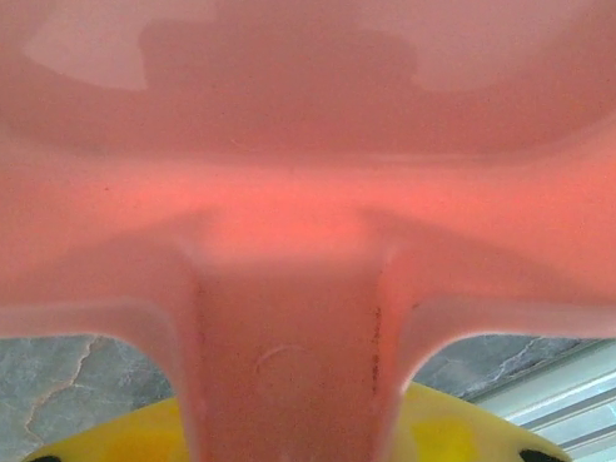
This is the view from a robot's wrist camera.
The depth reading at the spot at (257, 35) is 0.070 m.
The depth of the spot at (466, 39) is 0.072 m.
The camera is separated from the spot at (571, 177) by 0.073 m.
